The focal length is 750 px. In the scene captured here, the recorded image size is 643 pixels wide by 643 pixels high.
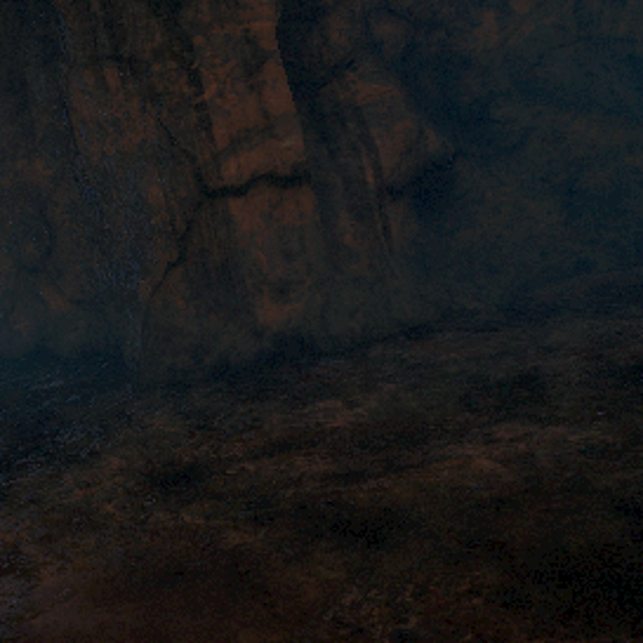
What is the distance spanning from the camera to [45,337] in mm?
10230

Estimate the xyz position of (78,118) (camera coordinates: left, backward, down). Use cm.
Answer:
(263, -770, -221)

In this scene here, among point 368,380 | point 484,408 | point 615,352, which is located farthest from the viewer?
point 368,380

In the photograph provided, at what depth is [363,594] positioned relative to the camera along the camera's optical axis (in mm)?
2967

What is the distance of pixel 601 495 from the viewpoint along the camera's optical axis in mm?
3362

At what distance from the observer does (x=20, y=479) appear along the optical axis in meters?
4.64

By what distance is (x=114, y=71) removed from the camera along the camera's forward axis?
7.01 metres

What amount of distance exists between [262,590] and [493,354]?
11.1 ft

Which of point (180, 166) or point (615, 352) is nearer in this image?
point (615, 352)

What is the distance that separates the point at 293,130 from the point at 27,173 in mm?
3758

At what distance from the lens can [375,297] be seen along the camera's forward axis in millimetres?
7421

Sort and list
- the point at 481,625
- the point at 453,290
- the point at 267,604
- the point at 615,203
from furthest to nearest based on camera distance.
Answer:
the point at 615,203, the point at 453,290, the point at 267,604, the point at 481,625

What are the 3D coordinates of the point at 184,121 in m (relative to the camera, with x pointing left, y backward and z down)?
(1.25, -6.65, -1.84)

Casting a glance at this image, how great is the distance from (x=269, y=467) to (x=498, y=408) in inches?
57.4

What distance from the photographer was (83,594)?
3.06 meters

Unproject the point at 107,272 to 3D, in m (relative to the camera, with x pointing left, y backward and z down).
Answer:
(2.49, -8.46, -0.57)

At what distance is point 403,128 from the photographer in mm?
8130

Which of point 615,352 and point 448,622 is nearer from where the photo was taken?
point 448,622

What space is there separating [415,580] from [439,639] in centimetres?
40

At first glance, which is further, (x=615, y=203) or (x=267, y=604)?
(x=615, y=203)

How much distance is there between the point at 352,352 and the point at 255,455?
2.27m

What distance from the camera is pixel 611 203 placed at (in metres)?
9.19

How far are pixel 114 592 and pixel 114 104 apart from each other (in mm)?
5363
